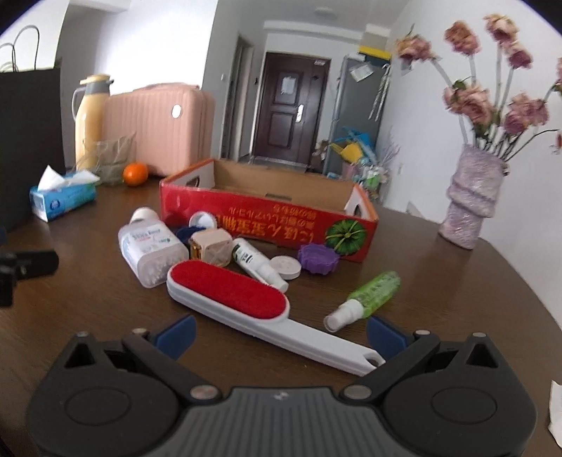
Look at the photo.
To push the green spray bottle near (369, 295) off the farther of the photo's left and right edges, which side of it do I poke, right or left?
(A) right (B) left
A

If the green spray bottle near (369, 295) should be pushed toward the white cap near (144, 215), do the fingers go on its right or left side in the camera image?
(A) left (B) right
B

